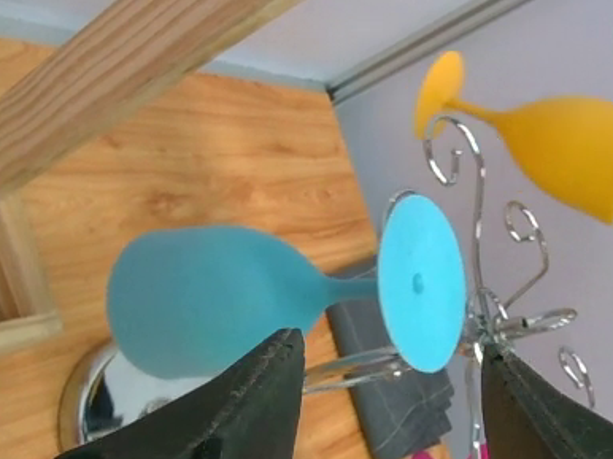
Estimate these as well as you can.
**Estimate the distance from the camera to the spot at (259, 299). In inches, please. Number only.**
12

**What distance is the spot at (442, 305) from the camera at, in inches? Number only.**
11

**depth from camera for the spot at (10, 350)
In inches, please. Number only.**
17

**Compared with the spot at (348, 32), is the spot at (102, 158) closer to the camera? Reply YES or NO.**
YES.

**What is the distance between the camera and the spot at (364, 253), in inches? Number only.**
34

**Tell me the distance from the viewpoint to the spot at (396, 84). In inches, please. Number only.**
37

